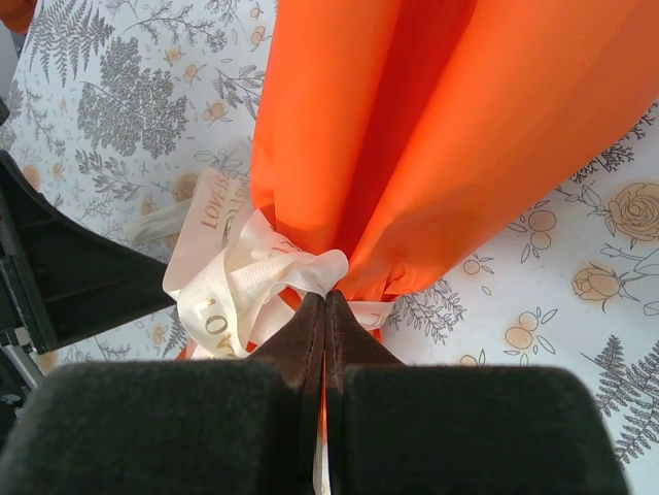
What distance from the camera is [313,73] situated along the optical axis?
0.140 metres

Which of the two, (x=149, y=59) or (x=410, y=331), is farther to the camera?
(x=149, y=59)

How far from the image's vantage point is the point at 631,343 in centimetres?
18.7

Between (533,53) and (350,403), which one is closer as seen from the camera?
(350,403)

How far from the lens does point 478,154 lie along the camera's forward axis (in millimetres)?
152

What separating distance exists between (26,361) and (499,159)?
0.495m

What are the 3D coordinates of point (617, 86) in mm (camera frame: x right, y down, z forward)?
(106, -59, 148)

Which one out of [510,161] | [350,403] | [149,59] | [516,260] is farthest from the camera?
[149,59]

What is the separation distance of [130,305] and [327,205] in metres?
0.132

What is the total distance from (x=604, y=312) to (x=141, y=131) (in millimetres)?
363

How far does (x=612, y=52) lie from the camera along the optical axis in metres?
0.138

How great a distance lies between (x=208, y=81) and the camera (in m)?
0.319

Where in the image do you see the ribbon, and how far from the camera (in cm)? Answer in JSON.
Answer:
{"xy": [242, 284], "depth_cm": 15.8}

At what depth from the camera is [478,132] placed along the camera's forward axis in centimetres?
14.8

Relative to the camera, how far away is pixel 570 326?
198 mm

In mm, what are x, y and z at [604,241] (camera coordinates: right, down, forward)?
(132, -2, 194)

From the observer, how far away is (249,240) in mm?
167

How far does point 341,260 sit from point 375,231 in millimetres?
23

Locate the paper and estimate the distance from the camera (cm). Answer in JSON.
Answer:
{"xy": [432, 134], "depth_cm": 15.5}
